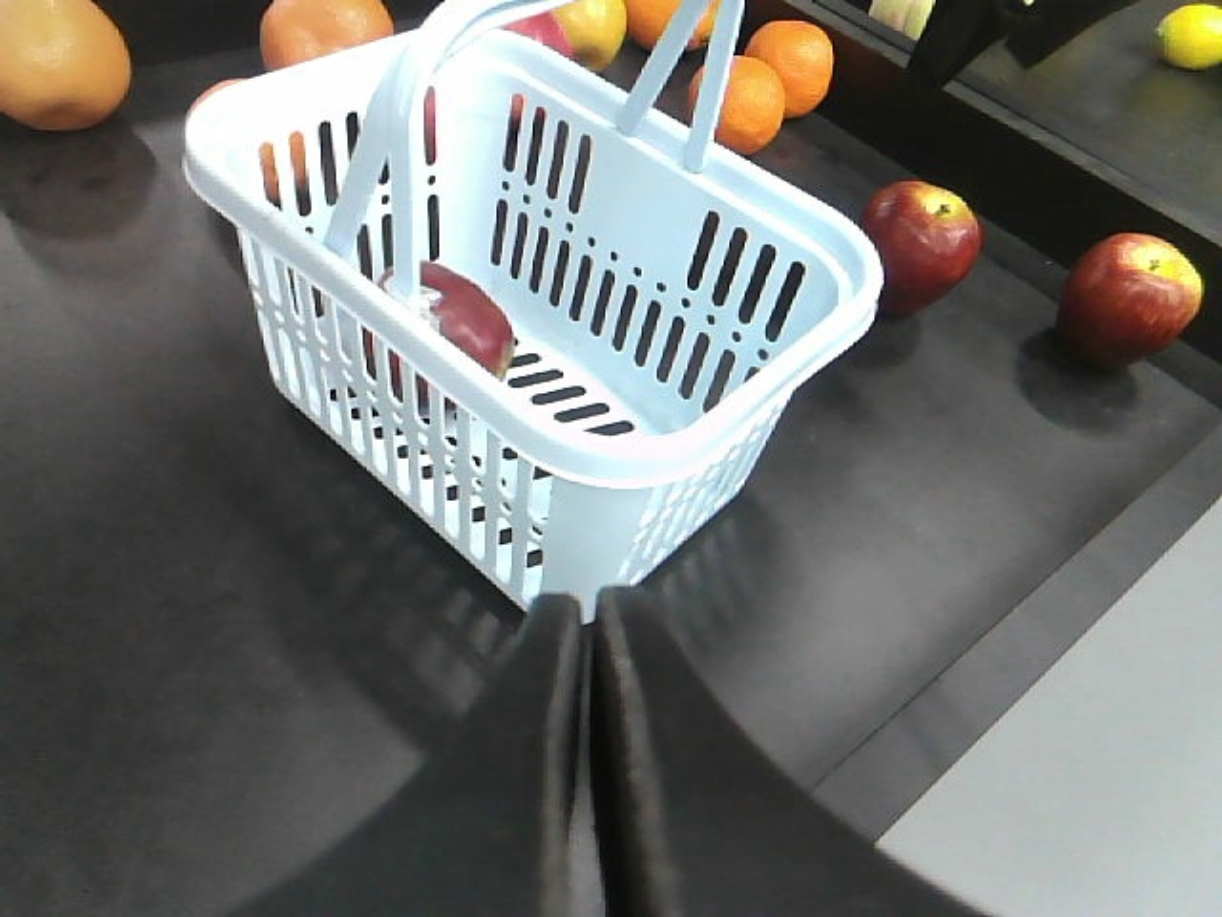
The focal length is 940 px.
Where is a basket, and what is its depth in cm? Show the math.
Position in the image: (673, 285)
Endpoints: (298, 408), (756, 165)
Apparent span = sqrt((756 - 298)^2 + (408 - 165)^2) = 518 px
Real span: about 24.6 cm
Distance from the camera = focal length * real span / apparent span = 940 * 24.6 / 518 = 44.6 cm
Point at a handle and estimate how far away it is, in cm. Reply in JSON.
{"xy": [405, 77], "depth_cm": 28.3}
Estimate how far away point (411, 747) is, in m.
0.380
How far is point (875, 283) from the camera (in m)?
0.385
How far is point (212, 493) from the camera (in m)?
0.451
